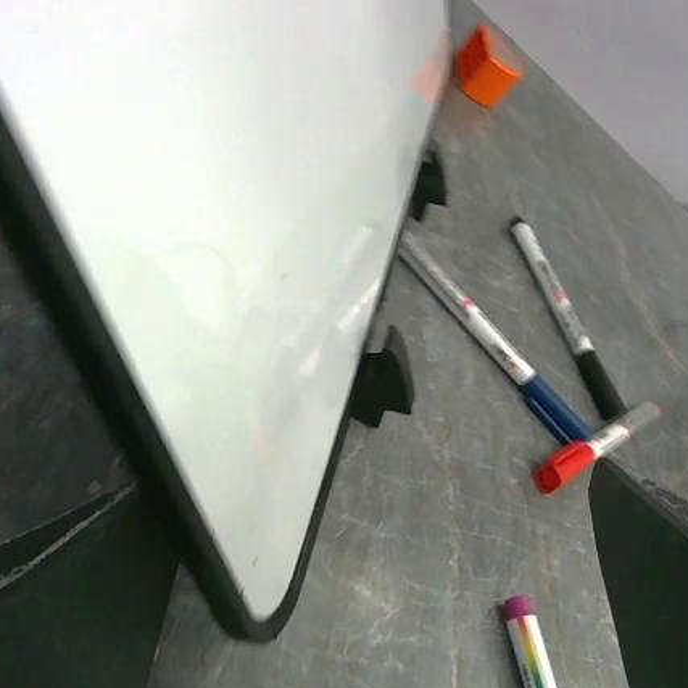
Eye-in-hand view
**Question:** Tell me whether the marker near (601, 390) is left or right of the end effector.
**Answer:** right

**Question:** whats the distance gripper tips -> the whiteboard near (218, 120)
Answer in mm. No need to be exact.
**Answer:** 78

**Question:** How far in front of the end effector tip, along its axis, is the marker near (601, 390) in mm? No need to be exact.
**Answer:** 159

